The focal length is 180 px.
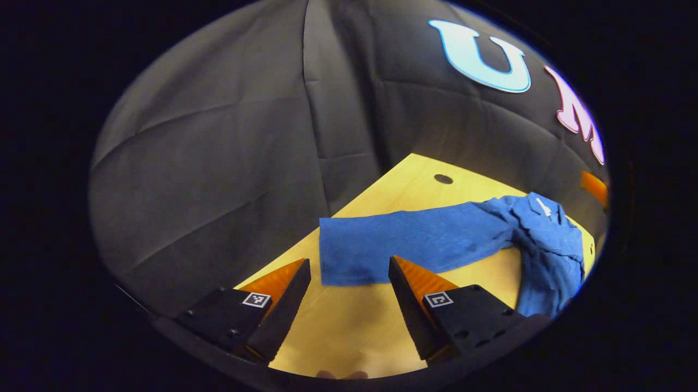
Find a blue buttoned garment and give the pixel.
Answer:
[545, 239]

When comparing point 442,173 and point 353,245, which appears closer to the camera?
point 353,245

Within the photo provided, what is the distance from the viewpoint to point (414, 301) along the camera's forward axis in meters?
0.078

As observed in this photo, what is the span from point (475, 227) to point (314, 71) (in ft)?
2.256

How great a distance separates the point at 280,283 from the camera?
9.7 cm

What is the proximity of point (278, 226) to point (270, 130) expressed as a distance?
397 millimetres

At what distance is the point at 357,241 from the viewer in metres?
0.258

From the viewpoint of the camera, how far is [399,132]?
576 mm

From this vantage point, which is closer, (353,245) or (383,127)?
(353,245)

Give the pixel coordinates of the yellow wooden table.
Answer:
(349, 332)

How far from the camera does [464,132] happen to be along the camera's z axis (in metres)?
0.422

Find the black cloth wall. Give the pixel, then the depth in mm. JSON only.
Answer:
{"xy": [218, 152], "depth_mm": 384}

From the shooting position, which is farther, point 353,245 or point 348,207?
point 348,207

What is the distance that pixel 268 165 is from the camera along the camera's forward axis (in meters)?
0.522

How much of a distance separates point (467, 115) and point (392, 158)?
1.201ft

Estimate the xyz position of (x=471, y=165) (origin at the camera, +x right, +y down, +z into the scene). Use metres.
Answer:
(0.418, -0.130, 0.472)

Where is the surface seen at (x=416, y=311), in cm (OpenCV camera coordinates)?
(3.8, 7.1, 7.3)

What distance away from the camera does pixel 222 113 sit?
340mm

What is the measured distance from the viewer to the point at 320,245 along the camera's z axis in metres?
0.254

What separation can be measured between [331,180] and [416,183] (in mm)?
399
